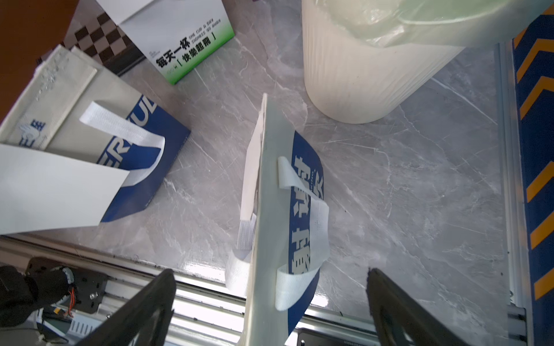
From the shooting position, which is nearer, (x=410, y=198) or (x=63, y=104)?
(x=63, y=104)

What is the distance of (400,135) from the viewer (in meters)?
0.400

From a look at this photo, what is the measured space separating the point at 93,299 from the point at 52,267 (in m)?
0.132

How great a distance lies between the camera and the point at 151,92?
1.633ft

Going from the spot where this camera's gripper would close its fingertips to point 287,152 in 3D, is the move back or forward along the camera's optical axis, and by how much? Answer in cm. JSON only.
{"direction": "forward", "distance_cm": 9.7}

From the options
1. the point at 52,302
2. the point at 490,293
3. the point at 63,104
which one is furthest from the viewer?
the point at 52,302

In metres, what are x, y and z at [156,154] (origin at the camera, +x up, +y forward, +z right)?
(0.023, 0.339, -0.200)

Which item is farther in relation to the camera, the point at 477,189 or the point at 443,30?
the point at 477,189

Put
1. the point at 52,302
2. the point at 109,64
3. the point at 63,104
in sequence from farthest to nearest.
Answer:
the point at 109,64 > the point at 52,302 > the point at 63,104

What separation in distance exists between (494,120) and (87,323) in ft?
2.994

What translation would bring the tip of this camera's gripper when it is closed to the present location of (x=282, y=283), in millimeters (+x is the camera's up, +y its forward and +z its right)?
(-35, 60, 8)

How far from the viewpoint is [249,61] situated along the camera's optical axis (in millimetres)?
478

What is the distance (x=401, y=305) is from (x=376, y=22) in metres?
0.201

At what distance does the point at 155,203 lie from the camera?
43.9cm

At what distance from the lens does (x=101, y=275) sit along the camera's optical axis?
0.417 metres

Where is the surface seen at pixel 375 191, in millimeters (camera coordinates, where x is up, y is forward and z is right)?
(-42, 385, 207)

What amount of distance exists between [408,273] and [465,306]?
9.7cm

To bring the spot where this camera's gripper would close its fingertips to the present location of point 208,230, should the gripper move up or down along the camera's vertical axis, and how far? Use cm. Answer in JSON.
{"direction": "down", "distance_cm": 7.1}

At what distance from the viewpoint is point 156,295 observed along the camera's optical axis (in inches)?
3.17

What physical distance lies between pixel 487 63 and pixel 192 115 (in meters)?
0.654

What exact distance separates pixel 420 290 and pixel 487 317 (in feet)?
0.341

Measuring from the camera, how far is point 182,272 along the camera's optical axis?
1.323ft

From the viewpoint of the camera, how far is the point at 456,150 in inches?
15.02

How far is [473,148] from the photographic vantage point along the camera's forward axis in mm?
378

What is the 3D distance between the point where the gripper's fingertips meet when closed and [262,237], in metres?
0.044

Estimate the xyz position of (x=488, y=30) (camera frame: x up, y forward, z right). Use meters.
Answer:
(0.119, 0.179, 0.201)
